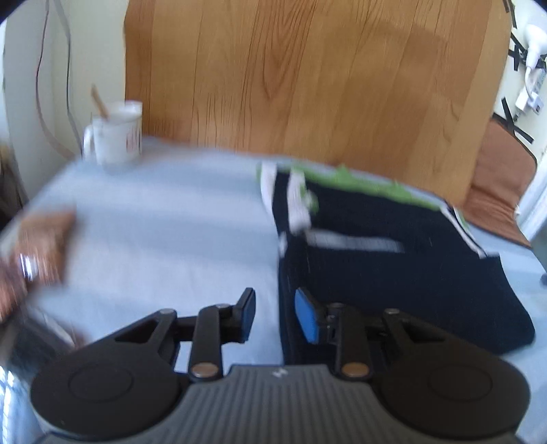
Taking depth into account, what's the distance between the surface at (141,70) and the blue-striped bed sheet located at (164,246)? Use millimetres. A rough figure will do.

357 millimeters.

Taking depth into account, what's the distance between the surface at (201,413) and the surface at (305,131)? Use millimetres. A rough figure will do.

473 millimeters.

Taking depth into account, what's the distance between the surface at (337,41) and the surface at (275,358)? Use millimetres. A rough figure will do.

463 millimeters.

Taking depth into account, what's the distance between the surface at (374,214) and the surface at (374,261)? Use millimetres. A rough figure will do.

89 millimeters.

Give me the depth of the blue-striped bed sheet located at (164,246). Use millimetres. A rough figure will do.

242 millimeters.

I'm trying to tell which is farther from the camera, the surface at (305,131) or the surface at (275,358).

The surface at (305,131).

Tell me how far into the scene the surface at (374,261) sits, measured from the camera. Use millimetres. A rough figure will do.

278 millimeters.

